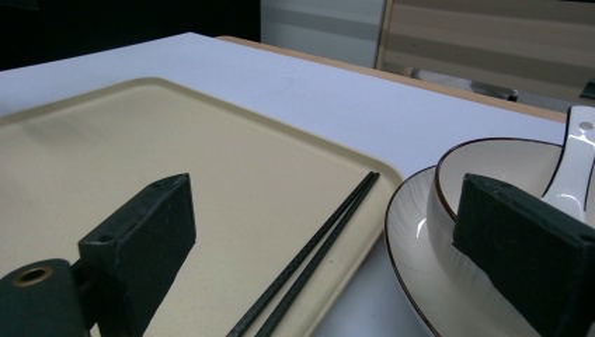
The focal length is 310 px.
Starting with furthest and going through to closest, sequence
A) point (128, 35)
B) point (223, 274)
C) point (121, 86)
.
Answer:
point (128, 35), point (121, 86), point (223, 274)

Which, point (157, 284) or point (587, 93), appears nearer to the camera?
point (157, 284)

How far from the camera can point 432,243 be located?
0.152 metres

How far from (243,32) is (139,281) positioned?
1.582 m

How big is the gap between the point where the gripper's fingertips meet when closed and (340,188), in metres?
0.134

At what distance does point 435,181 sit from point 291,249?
0.096 meters

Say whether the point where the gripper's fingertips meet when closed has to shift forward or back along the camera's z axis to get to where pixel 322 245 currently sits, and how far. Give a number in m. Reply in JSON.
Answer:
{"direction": "forward", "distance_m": 0.082}

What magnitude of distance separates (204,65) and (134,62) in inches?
4.71

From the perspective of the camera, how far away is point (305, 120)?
13.54 inches

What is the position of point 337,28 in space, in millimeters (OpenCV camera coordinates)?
(201, -691, 1509)

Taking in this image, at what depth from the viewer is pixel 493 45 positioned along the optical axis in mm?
1180

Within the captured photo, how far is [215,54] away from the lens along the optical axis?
550 mm

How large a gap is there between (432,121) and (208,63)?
358 millimetres

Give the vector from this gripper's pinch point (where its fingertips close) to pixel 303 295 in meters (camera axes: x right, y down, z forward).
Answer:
(-0.005, 0.064, 0.056)

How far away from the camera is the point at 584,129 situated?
0.548 feet

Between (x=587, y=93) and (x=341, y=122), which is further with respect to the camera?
(x=587, y=93)

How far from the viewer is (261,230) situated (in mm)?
207

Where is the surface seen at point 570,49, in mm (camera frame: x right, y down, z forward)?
(941, -407, 1044)

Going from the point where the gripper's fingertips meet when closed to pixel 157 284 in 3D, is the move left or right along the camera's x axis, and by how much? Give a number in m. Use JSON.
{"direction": "left", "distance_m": 0.042}

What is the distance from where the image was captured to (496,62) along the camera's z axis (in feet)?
3.949

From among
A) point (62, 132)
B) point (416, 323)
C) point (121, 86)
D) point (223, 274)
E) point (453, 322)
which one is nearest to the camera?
point (453, 322)

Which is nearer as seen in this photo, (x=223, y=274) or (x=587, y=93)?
(x=223, y=274)

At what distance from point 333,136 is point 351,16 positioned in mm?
1336

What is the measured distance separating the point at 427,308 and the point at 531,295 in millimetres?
89

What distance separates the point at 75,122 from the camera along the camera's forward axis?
328 mm

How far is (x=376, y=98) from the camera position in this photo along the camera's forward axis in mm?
394

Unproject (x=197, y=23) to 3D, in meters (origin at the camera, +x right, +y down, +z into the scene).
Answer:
(-0.400, -0.580, 1.215)
